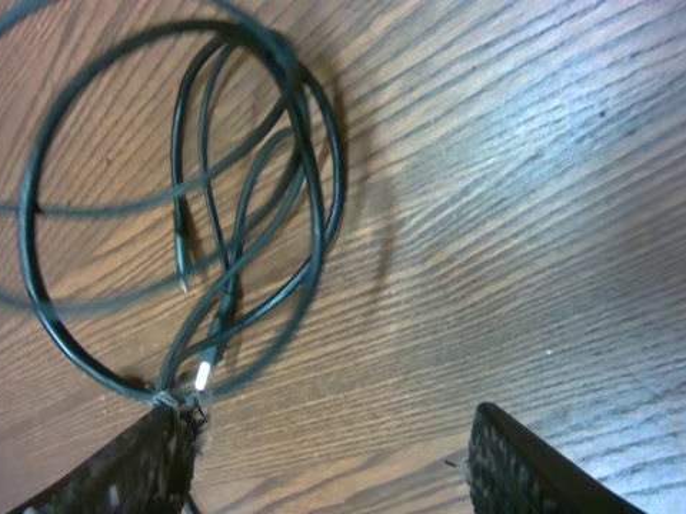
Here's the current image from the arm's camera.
Input: Quick one: depth of point <250, 107>?
[1] 21.4 cm [2] 5.0 cm [3] 10.3 cm
Output: 1
Input: Range to point <470, 204>?
[1] 17.5 cm [2] 33.1 cm
Output: 1
Input: i need the depth for point <553, 473>
[1] 6.4 cm [2] 12.7 cm [3] 3.3 cm
Output: 1
Input: Tell me the distance from the viewpoint to point <506, 114>.
[1] 16.3 cm [2] 26.2 cm [3] 10.2 cm [4] 6.3 cm
Output: 1
Input: Need depth of point <220, 249> from the camera.
[1] 14.2 cm [2] 23.8 cm
Output: 2
Input: I'd like the distance from the camera to point <565, 230>.
[1] 7.0 cm [2] 10.6 cm [3] 4.6 cm [4] 16.1 cm
Output: 4
Input: For this image, determine the depth of point <50, 356>.
[1] 33.7 cm [2] 22.0 cm
Output: 1
Input: What's the distance between point <50, 356> and point <250, 107>?
[1] 25.4 cm [2] 96.3 cm [3] 61.8 cm [4] 39.6 cm
Output: 1
